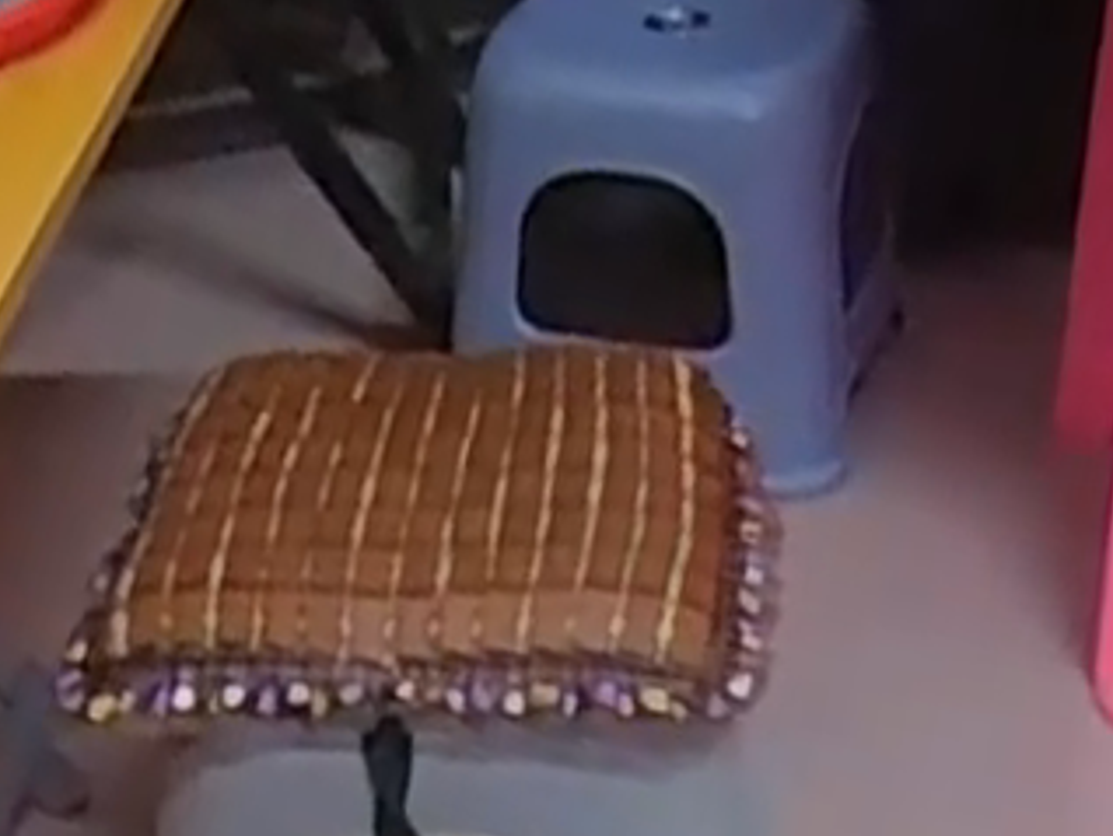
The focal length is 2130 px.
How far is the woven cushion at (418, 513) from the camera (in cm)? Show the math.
Opposite edges: (94, 578), (779, 578)
Real span ≈ 31.1 cm
Span in the image = 779 - 94 = 685 px
Distance from the camera = focal length · real span / span in the image = 2130 · 31.1 / 685 = 96.7 cm
